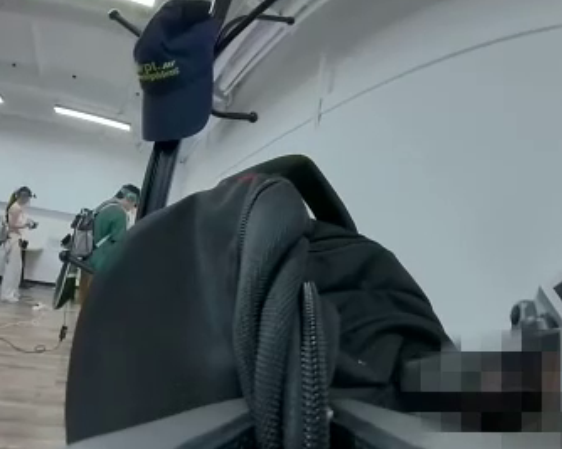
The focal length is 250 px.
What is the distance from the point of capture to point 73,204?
148.28 inches

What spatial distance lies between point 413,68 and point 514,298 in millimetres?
1148

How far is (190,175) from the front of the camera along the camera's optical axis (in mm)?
4546

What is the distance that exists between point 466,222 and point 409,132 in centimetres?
51.0

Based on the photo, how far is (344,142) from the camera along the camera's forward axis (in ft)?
4.642

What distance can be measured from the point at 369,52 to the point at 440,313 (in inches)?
60.15

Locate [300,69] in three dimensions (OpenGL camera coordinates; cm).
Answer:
(15.4, 133.5, -207.5)

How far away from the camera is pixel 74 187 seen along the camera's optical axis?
380.1 centimetres

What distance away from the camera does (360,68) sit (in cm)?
145.1

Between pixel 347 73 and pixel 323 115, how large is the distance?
316mm

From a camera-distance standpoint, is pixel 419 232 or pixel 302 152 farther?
pixel 302 152

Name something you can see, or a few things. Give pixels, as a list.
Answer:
- shoulder strap [291,348]

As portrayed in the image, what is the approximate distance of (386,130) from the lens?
3.895 feet

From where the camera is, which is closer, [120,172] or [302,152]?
[302,152]

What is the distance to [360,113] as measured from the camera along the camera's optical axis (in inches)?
53.39

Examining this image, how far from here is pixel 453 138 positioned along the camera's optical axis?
0.888m

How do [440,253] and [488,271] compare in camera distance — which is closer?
[488,271]

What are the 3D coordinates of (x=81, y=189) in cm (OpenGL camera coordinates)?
(-344.9, 73.3, -386.5)
